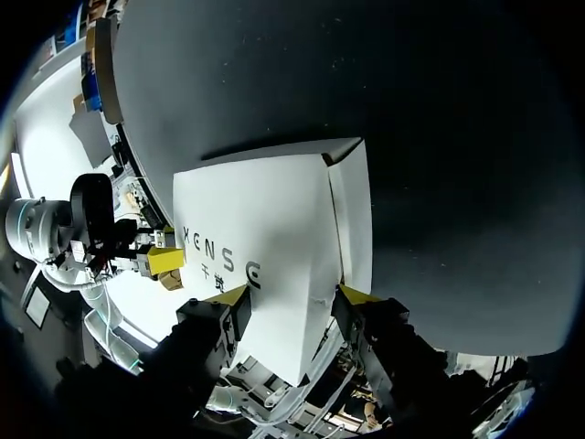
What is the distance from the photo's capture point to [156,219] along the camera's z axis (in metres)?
1.13

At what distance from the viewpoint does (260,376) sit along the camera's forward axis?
166.31 inches

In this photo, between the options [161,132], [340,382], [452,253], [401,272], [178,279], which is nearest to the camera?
[452,253]

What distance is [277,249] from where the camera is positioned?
0.311ft

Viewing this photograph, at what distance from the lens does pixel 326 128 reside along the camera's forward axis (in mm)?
101

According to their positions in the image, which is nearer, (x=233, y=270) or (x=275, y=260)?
(x=275, y=260)

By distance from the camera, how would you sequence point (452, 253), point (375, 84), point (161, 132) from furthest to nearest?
point (161, 132), point (452, 253), point (375, 84)

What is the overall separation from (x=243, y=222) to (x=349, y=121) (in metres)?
0.08

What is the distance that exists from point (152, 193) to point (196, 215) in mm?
1245

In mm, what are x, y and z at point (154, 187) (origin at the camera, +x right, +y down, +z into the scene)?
(-476, -109, 525)

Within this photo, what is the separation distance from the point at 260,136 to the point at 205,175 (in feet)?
0.17

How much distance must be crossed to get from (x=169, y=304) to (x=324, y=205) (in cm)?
411.4

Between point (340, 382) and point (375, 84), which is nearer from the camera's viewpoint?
point (375, 84)

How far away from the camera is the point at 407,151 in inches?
3.20

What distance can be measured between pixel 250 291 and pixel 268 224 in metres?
0.05

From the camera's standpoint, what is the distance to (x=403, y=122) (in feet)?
0.24

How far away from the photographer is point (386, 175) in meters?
0.10

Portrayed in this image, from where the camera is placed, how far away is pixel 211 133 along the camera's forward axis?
0.17m

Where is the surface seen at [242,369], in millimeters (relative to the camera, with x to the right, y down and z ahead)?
(-1647, 4723, 4589)

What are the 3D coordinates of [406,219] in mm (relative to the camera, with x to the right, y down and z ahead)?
(68, -1, 104)

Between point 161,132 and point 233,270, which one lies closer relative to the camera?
point 233,270

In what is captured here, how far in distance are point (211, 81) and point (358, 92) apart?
12.5 centimetres

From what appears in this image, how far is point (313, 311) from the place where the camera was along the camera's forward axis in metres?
0.09
